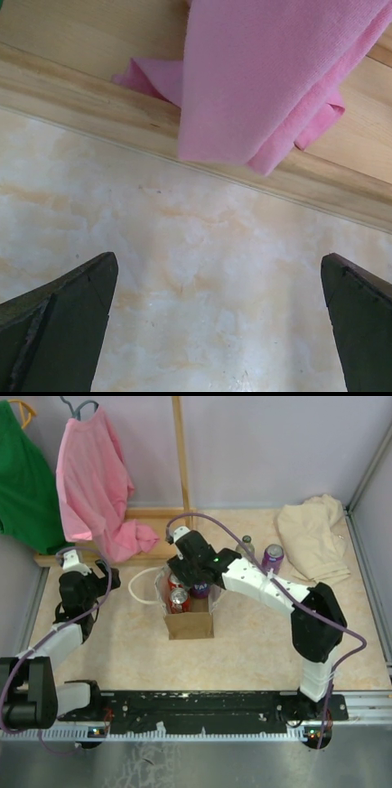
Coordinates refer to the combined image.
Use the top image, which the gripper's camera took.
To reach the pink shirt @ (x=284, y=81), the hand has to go right.
